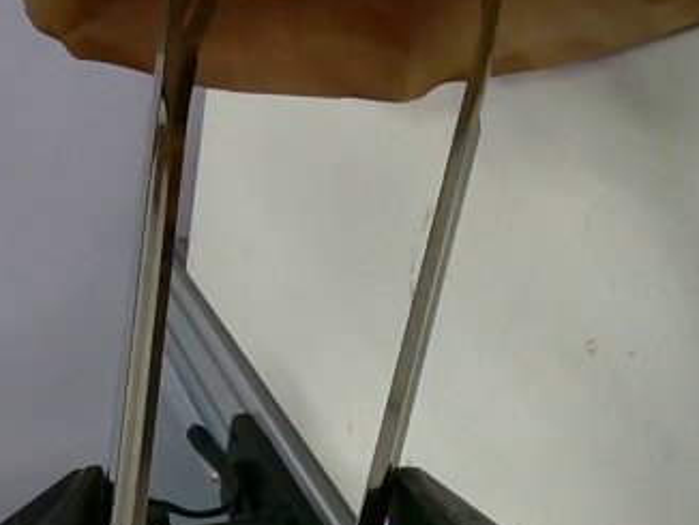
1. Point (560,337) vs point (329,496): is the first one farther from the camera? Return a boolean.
false
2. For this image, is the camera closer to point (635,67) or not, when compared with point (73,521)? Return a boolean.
false
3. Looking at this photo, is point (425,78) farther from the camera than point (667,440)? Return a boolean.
true
